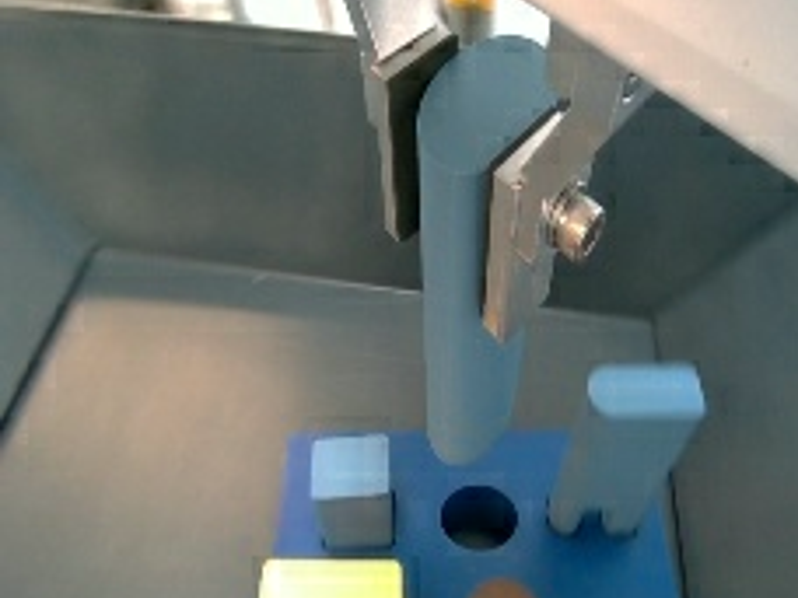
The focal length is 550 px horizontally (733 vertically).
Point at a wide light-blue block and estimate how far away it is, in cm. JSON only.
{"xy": [635, 424], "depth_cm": 24.6}
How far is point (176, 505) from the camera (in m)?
0.38
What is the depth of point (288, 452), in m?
0.34
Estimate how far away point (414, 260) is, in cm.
45.0
